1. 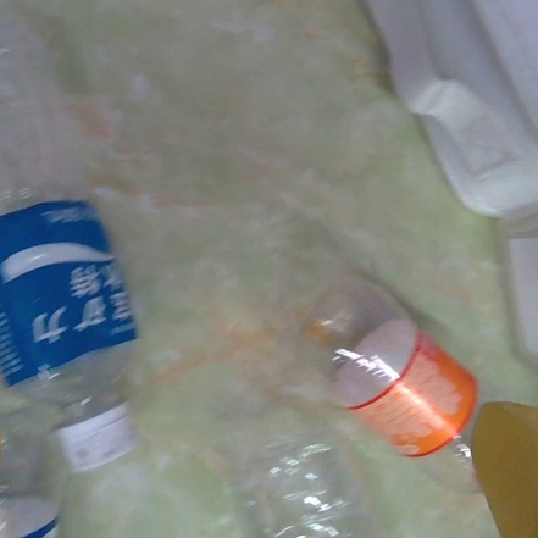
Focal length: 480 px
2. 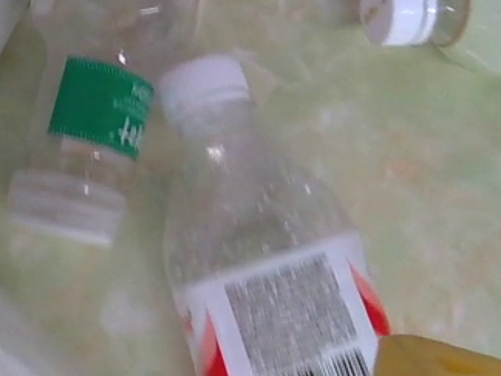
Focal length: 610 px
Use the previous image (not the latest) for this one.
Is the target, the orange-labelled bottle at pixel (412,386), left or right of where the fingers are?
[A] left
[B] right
[B] right
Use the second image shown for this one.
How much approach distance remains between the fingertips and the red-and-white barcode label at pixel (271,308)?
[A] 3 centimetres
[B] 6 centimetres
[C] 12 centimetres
[B] 6 centimetres
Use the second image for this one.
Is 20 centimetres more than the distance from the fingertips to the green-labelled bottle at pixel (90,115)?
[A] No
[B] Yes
[B] Yes
